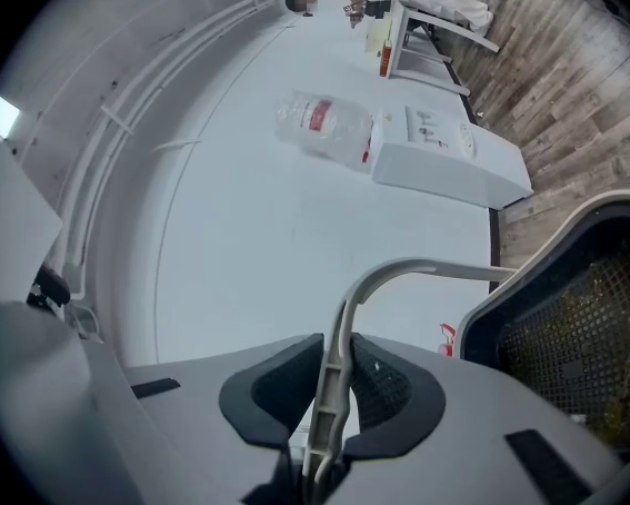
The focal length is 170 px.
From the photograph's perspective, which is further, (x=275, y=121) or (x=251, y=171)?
(x=251, y=171)

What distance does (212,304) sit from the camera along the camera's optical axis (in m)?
0.762

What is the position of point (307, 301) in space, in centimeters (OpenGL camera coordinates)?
(-3.6, -21.6, -71.9)

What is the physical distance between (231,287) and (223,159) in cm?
74.2

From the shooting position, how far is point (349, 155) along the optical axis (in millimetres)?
690

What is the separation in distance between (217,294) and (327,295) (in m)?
0.539

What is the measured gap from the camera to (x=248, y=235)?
2.592 feet

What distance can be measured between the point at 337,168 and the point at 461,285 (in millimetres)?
865

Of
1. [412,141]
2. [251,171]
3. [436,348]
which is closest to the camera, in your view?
[412,141]

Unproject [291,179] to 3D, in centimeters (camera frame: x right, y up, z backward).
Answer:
(-12.1, 36.6, -80.8)

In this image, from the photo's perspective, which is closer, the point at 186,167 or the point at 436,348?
the point at 436,348

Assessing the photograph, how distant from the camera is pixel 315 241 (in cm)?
75.2

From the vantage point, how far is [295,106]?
1.863ft

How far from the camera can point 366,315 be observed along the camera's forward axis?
0.683 m

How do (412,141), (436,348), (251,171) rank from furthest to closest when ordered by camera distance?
(251,171) > (436,348) > (412,141)

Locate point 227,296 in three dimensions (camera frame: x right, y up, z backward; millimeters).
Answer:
(-426, -210, -759)

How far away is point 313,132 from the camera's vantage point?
622mm

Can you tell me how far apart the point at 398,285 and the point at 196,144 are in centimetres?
153.2

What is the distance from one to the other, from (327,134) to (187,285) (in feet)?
3.298

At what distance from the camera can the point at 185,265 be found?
0.812 m

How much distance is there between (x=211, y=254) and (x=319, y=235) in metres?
0.557

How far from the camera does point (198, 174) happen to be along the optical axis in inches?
34.99
